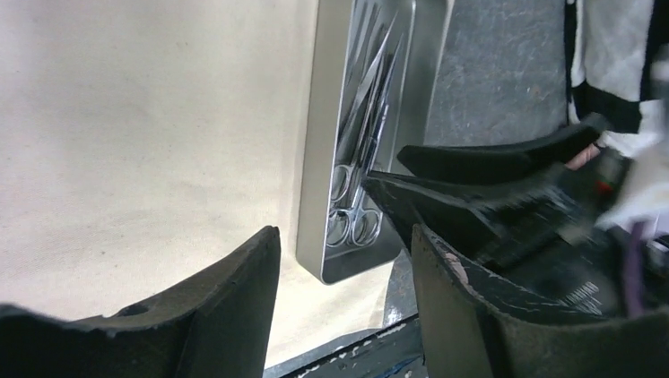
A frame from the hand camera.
The spot at pixel (x=188, y=301) sits 8.0 cm from the camera.
Comparing the spot at pixel (x=57, y=312) with the spot at pixel (x=409, y=9), the nearer to the camera is the spot at pixel (x=57, y=312).
The 3D distance between the spot at pixel (x=57, y=312) and the spot at pixel (x=286, y=261) comes to 13.0 cm.
In the depth comparison of the spot at pixel (x=568, y=289) and the spot at pixel (x=286, y=261), the closer one is the spot at pixel (x=568, y=289).
The spot at pixel (x=447, y=206) is at a depth of 19.7 cm.
By my estimate, the spot at pixel (x=28, y=220) is 16.6 cm from the camera.
The real-world distance between the spot at pixel (x=188, y=301) and the spot at pixel (x=568, y=289) is approximately 17.1 cm.
